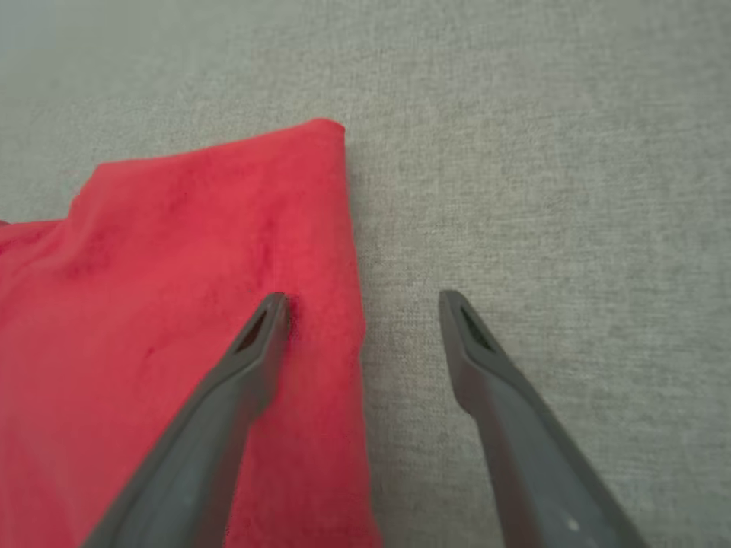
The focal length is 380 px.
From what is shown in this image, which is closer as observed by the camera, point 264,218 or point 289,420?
point 289,420

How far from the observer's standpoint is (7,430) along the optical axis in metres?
0.128

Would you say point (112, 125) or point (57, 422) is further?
point (112, 125)

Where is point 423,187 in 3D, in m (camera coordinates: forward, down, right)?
(0.136, -0.031, 0.021)

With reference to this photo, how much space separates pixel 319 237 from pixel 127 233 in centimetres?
7.7

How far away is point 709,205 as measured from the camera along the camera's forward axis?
10.8cm

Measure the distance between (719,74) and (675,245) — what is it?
6.2 cm

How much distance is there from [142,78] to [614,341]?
0.913ft

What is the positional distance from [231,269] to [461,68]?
0.117m

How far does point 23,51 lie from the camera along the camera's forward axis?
13.17 inches

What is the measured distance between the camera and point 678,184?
0.367ft

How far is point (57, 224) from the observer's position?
0.158 m

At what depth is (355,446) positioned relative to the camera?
10.4 cm

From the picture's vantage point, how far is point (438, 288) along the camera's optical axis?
12.4 cm

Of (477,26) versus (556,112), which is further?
(477,26)

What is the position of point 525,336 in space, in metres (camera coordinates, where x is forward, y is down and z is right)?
(0.112, 0.018, 0.047)

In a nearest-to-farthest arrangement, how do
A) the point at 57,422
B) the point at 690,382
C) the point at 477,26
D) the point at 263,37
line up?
the point at 690,382 < the point at 57,422 < the point at 477,26 < the point at 263,37

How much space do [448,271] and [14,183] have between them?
28.9 cm

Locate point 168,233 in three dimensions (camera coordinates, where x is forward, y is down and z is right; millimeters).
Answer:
(134, -15, -72)

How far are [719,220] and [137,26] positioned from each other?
0.349 metres

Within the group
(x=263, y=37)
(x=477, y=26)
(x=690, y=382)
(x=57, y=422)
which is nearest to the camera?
(x=690, y=382)

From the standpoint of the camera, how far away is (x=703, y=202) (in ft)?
0.356

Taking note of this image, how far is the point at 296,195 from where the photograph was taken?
0.123 m
